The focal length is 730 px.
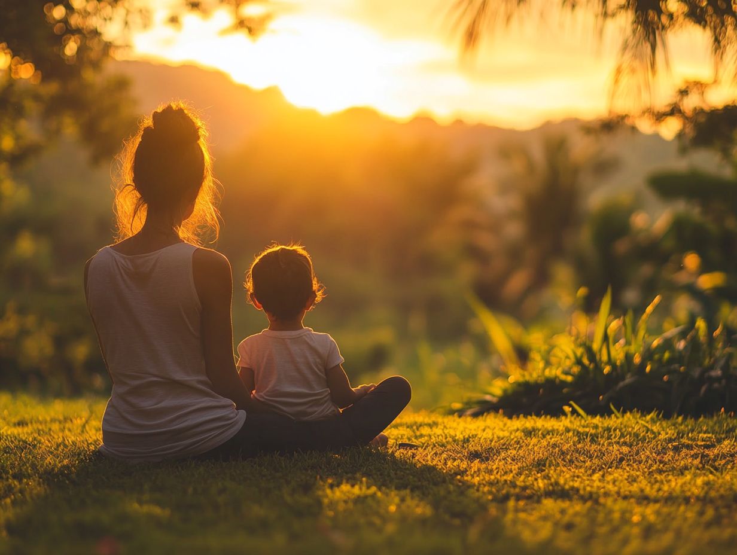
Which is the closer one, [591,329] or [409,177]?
[591,329]

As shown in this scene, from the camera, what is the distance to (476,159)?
5825cm

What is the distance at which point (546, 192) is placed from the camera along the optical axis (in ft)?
105

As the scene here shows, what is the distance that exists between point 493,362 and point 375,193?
1739 inches

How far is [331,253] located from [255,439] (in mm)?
52823

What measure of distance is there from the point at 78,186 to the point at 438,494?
5087cm

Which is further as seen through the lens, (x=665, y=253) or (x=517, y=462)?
(x=665, y=253)

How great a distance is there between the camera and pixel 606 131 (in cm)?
793

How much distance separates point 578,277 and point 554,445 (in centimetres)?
1703

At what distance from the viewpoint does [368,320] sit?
48.4 metres

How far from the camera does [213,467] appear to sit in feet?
11.8

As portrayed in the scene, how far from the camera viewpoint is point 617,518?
2.77 metres

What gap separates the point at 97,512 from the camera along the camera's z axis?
9.28 feet

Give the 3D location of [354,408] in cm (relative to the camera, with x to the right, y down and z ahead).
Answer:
(-8, 73, 407)

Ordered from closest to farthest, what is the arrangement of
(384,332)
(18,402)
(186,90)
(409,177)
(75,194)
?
(18,402), (384,332), (75,194), (409,177), (186,90)

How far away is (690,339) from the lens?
6.26 metres

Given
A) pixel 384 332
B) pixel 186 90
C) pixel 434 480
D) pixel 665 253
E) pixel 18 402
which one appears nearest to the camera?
pixel 434 480

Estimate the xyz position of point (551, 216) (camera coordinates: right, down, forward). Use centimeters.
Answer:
(807, -268, 3219)

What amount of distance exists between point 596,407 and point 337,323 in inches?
1708

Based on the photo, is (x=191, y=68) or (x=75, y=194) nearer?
(x=75, y=194)

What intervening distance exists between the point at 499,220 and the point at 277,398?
36.4m

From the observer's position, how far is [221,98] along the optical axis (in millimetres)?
64500

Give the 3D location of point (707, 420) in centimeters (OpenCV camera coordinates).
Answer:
(230, 97, 495)
